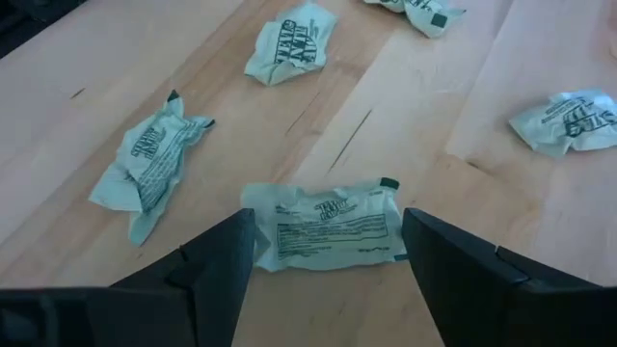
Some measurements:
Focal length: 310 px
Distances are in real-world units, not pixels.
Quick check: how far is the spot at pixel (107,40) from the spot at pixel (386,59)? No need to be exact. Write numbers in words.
thirteen centimetres

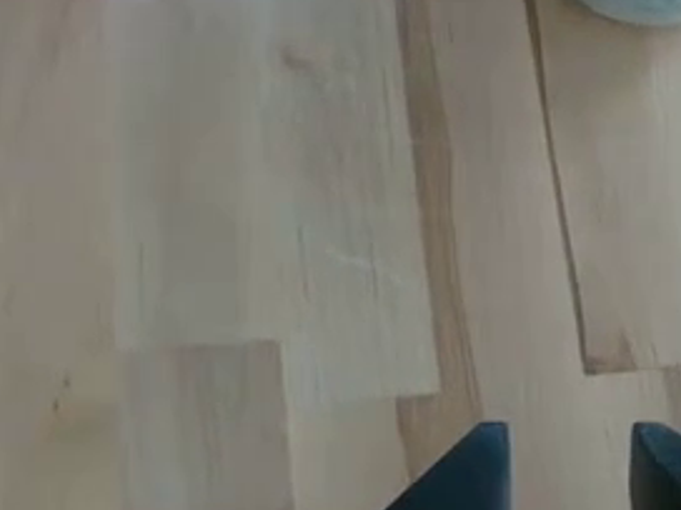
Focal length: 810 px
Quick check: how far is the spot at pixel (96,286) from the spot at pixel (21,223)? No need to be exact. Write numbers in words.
three centimetres

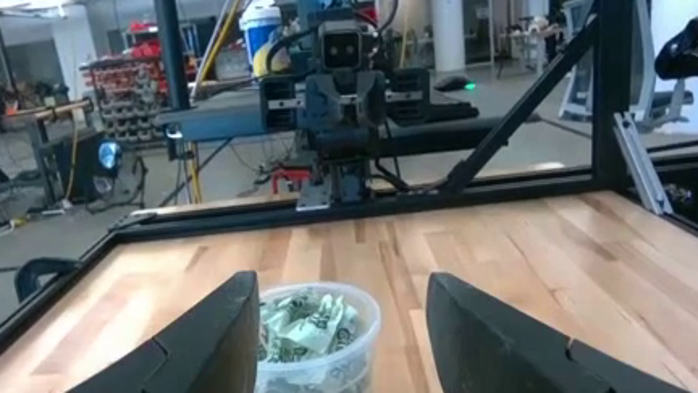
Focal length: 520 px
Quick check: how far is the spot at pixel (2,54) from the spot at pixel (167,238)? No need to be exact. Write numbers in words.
three hundred seventy-two centimetres

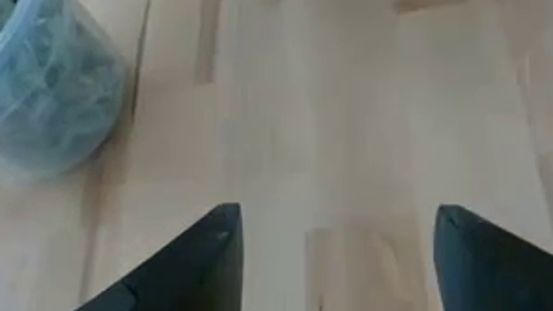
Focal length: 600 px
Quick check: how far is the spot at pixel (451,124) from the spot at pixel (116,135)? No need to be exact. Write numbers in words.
sixteen centimetres

